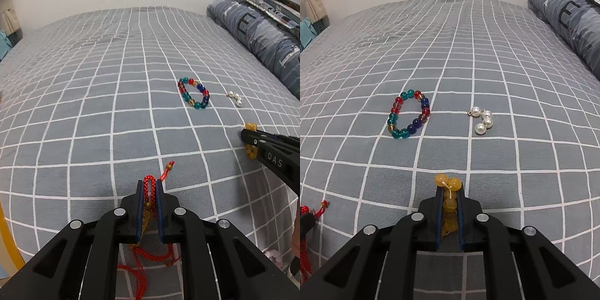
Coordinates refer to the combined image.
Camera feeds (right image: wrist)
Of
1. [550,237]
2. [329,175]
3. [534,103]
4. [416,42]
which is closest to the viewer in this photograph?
[550,237]

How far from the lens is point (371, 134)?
161 mm

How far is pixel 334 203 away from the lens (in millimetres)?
117

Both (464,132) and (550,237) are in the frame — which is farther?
(464,132)

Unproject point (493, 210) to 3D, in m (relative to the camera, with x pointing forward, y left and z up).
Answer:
(0.120, -0.036, -0.052)

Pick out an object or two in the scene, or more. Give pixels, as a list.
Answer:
- yellow bead bracelet (448,183)
- folded blue-grey quilt (597,42)
- multicoloured glass bead bracelet (409,114)

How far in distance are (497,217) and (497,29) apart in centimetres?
56.0

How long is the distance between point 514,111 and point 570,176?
0.105 m

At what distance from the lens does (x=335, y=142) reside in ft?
0.510

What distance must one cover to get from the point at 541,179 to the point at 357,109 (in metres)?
0.246

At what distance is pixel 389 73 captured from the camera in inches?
9.10

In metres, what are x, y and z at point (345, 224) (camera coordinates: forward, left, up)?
(0.109, 0.100, -0.071)

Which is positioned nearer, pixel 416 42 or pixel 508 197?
pixel 508 197

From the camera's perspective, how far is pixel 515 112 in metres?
0.176

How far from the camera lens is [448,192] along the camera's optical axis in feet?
0.335

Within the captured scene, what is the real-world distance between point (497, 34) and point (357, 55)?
0.412m

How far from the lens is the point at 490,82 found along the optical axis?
21.1 centimetres

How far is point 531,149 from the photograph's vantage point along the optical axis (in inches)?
5.87
